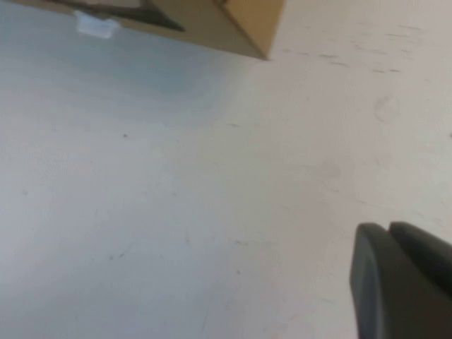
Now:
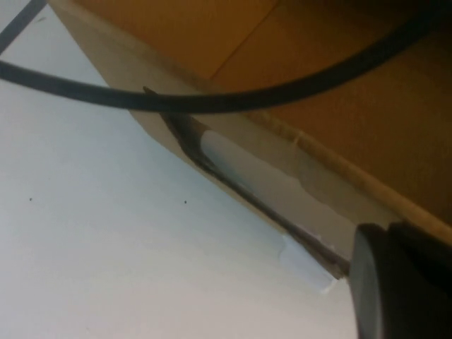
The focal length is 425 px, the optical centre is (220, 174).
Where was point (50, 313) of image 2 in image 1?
[20, 132]
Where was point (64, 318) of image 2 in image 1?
[31, 130]
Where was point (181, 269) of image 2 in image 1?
[108, 64]
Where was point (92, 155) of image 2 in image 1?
[22, 17]
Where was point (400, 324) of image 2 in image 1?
on the gripper
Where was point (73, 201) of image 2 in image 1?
[16, 54]
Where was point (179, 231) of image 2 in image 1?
[101, 40]
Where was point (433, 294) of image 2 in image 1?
on the gripper
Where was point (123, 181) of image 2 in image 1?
[50, 24]
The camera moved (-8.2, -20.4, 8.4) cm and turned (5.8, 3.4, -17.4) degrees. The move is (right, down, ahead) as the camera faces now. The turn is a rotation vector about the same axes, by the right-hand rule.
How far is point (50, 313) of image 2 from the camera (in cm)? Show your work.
In image 1: (20, 132)
Lens distortion: small
With the camera's turn undone = (20, 132) rotated by (-5.8, -3.4, 17.4) degrees = (7, 111)
Disparity in y = 111 − 313 = -202 px
Pixels from centre = 111 − 174 = -63 px
Depth = (focal length × move down − pixels from centre × move ahead) / disparity = (425 × (-20.4) − (-63) × 8.4) / (-202) = (-8670 − (-529.2)) / (-202) = -8140.8 / (-202) = 40.3 cm
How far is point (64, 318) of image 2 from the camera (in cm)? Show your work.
In image 1: (31, 130)
Lens distortion: small
With the camera's turn undone = (31, 130) rotated by (-5.8, -3.4, 17.4) degrees = (19, 113)
Disparity in y = 113 − 318 = -205 px
Pixels from centre = 113 − 174 = -61 px
Depth = (focal length × move down − pixels from centre × move ahead) / disparity = (425 × (-20.4) − (-61) × 8.4) / (-205) = (-8670 − (-512.4)) / (-205) = -8157.6 / (-205) = 39.8 cm
